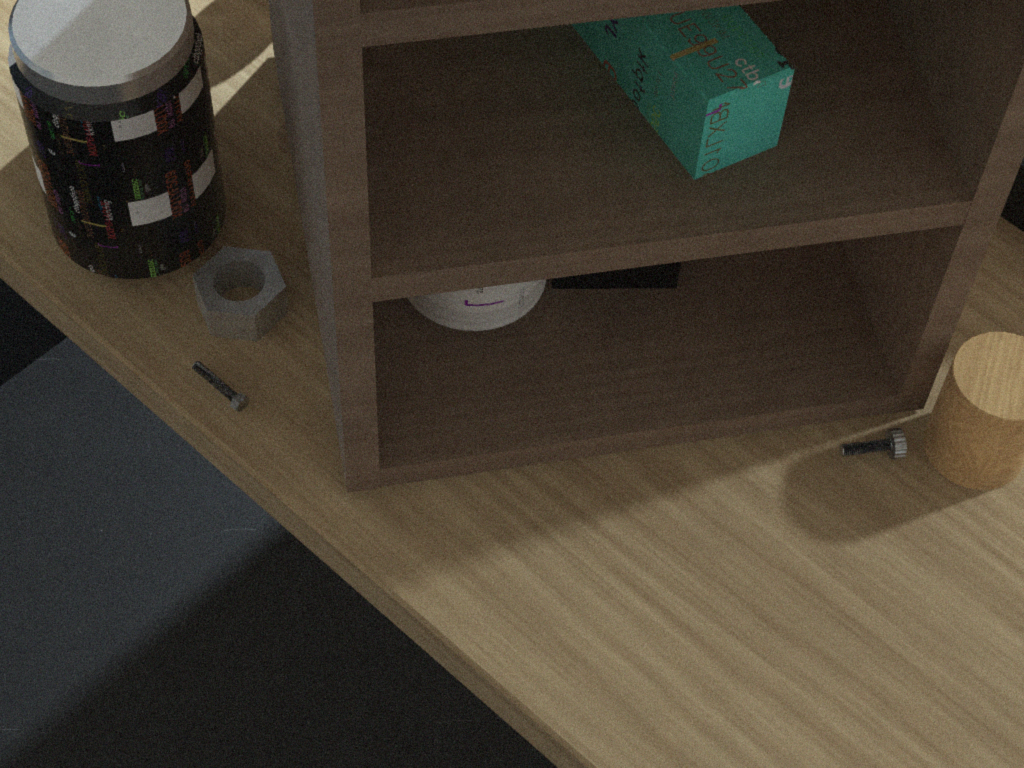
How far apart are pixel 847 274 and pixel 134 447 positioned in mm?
915

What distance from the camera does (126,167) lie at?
0.81 meters

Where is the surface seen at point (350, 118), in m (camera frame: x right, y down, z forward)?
(-0.054, -0.090, 0.620)

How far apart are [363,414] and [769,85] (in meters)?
0.21

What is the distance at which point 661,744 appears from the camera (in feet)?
2.48

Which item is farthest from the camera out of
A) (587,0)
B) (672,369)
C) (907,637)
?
(672,369)

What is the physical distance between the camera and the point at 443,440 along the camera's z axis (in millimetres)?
817

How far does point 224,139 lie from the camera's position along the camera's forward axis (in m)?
0.94

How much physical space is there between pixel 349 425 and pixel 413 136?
0.13 metres

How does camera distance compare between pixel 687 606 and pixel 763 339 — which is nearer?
pixel 687 606

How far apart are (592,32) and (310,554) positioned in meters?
0.90

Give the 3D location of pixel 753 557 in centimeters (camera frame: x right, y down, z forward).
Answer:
(10.6, 7.6, 80.8)

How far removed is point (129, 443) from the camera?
1641 millimetres

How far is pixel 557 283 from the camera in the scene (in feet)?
2.83

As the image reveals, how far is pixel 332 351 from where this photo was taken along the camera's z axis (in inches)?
30.30

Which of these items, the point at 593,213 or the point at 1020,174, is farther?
the point at 1020,174

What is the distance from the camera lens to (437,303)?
2.735ft
